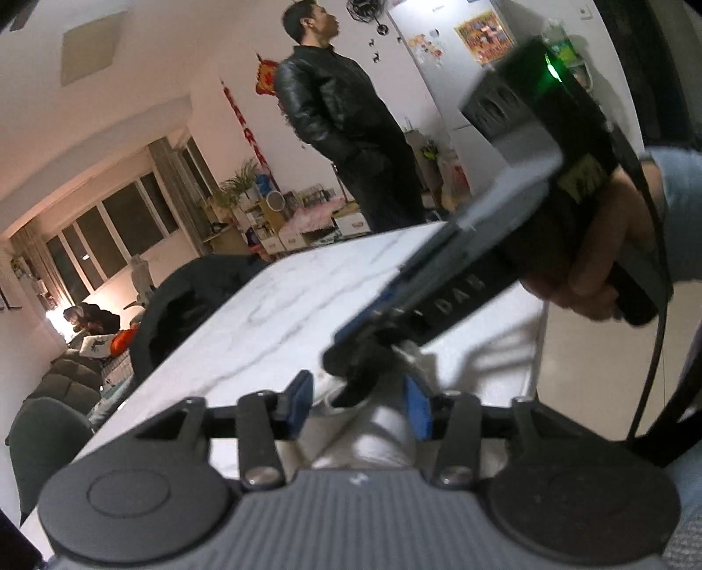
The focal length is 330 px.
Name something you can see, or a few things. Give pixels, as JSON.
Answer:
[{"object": "white rolled shopping bag", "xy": [386, 439]}, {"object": "black jacket", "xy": [347, 132]}]

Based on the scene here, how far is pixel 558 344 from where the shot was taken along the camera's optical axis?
3.165 ft

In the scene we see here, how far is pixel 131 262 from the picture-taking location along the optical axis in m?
3.301

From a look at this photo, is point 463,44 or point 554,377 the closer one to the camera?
point 554,377

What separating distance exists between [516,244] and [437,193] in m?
2.130

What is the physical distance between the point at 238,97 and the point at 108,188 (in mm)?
2489

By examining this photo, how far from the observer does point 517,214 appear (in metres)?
0.106

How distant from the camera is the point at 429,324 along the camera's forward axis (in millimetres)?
133

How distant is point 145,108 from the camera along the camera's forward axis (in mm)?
2759

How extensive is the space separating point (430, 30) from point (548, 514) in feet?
5.892

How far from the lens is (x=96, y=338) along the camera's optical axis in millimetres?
2551

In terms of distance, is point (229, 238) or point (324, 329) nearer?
point (324, 329)

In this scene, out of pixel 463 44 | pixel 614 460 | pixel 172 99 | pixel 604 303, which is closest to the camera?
pixel 614 460

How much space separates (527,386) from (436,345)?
0.268 feet

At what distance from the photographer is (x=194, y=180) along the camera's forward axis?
4046 mm

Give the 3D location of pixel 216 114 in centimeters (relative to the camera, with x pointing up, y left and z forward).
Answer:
(211.9, 163.5, 303.7)

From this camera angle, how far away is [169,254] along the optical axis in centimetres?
409.4

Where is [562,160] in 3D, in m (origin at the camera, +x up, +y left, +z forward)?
(0.055, -0.080, 0.102)
